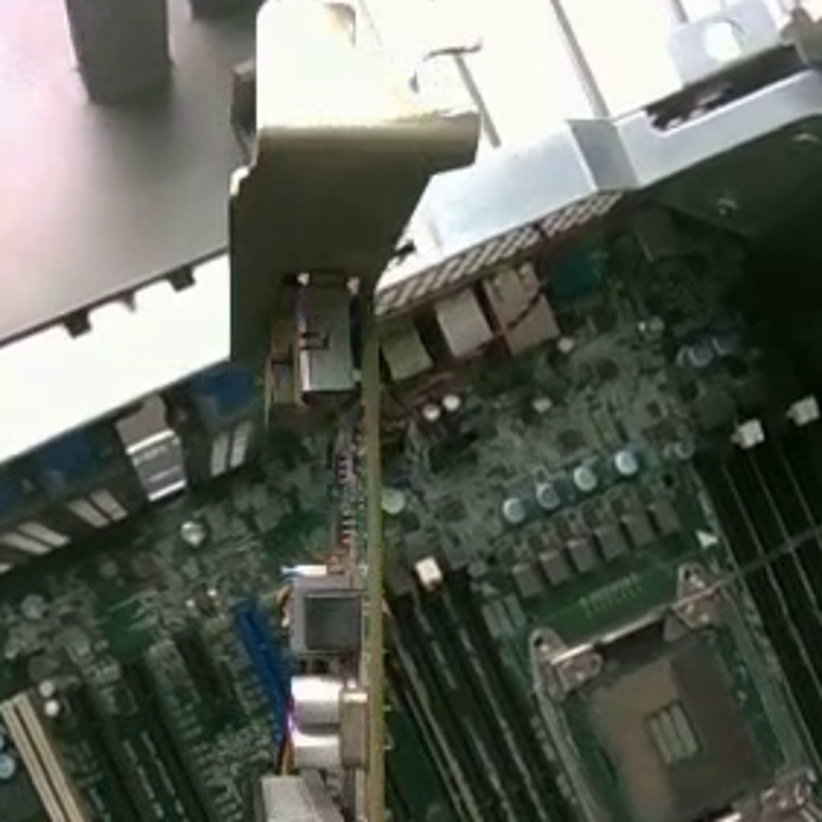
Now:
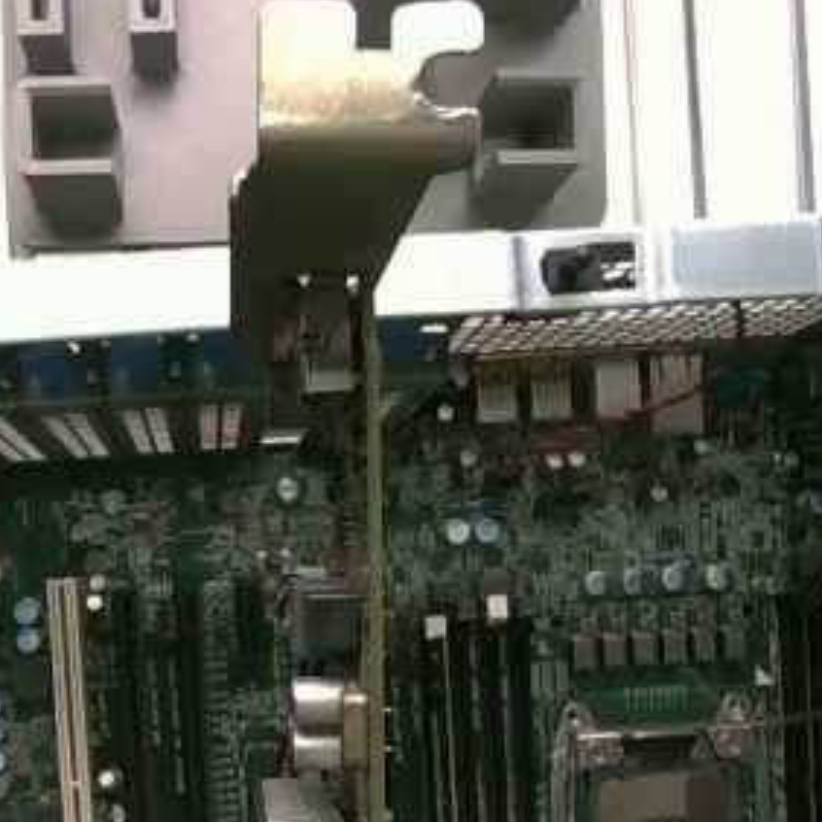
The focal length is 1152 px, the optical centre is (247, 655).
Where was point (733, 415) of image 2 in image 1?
[585, 303]
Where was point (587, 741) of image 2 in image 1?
[562, 663]
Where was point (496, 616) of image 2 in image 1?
[431, 579]
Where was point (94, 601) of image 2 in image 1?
[51, 706]
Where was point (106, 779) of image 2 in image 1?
out of view
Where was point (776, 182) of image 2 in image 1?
[546, 64]
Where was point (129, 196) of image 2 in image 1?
out of view
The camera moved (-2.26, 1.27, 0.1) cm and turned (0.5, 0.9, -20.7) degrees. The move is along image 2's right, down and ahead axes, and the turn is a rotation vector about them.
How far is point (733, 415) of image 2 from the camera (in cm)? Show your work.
Match in image 1: (585, 303)
Lens distortion: small
Without the rotation = (585, 303) rotated by (-0.5, -0.9, 20.7) degrees = (665, 453)
Disparity in x = 665 − 733 = -68 px
Pixels from centre = 665 − 247 = 418 px
Depth = (focal length × move right − pixels from centre × move ahead) ÷ disparity = (1152 × (-2.26) − 418 × 0.1) ÷ (-68) = (-2603.52 − 41.8) ÷ (-68) = -2645.32 ÷ (-68) = 38.9 cm
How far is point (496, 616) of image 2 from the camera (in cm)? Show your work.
Match in image 1: (431, 579)
Lens distortion: small
Without the rotation = (431, 579) rotated by (-0.5, -0.9, 20.7) degrees = (426, 656)
Disparity in x = 426 − 496 = -70 px
Pixels from centre = 426 − 247 = 179 px
Depth = (focal length × move right − pixels from centre × move ahead) ÷ disparity = (1152 × (-2.26) − 179 × 0.1) ÷ (-70) = (-2603.52 − 17.9) ÷ (-70) = -2621.42 ÷ (-70) = 37.4 cm
